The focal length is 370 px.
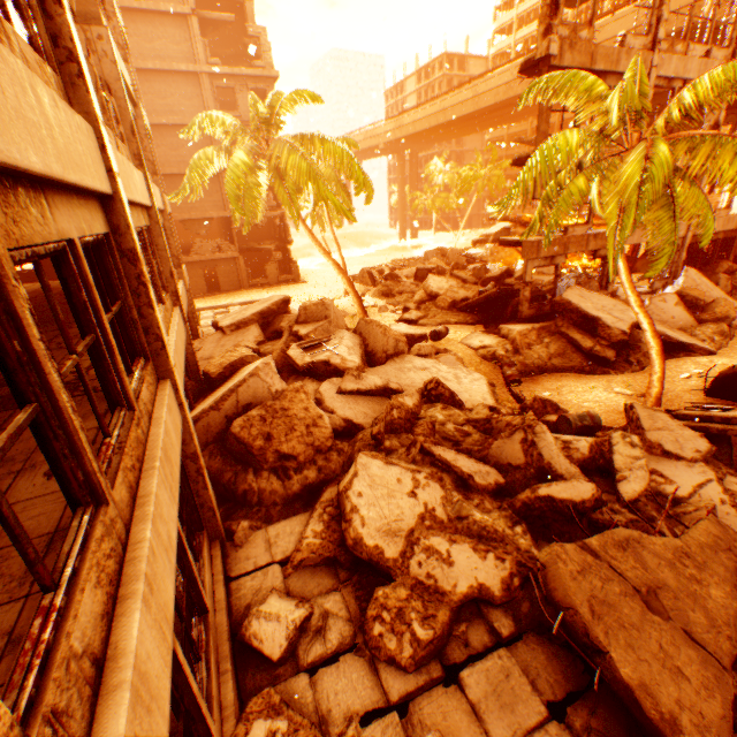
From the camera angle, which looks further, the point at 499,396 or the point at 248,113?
the point at 248,113

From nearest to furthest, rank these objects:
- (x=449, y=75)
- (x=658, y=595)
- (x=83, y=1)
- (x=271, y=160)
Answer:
(x=658, y=595) < (x=83, y=1) < (x=271, y=160) < (x=449, y=75)

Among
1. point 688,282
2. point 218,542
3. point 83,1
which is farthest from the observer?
point 688,282

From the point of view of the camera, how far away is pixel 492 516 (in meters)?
6.32

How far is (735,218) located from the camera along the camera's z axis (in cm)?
1880

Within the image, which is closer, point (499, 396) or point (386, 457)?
point (386, 457)

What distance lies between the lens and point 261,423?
24.1ft

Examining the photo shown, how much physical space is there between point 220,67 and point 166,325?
2861cm

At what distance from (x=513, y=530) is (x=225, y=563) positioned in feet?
15.9

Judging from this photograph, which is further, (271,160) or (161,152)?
(161,152)

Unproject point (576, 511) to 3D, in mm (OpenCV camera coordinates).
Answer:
(3384, 2334, 6000)

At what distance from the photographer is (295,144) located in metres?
15.7

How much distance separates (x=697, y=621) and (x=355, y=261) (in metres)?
63.1

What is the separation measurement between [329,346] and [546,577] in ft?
26.4

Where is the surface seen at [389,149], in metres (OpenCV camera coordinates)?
(3.87, -39.89, 67.00)

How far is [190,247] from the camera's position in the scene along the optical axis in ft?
128

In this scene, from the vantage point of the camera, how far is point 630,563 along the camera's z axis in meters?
4.88

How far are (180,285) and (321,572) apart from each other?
10504 mm

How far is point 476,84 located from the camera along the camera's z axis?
44844 mm

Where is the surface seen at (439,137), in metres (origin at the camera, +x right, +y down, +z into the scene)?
(12.25, -39.92, 63.72)

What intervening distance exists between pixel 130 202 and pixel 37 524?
187 inches

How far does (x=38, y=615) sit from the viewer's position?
162 centimetres

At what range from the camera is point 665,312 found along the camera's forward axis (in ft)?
49.9
